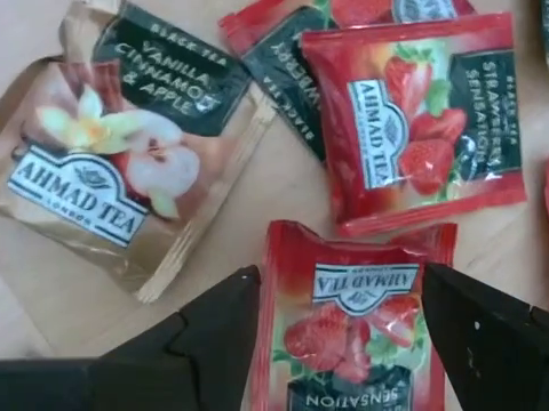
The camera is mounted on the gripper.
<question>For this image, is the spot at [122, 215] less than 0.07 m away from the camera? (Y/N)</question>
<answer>N</answer>
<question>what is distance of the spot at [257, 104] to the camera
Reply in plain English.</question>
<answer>0.118 m or so.</answer>
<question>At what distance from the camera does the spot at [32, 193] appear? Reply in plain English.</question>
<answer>Close to 0.103 m.</answer>
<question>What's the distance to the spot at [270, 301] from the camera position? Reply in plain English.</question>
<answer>0.110 m.</answer>
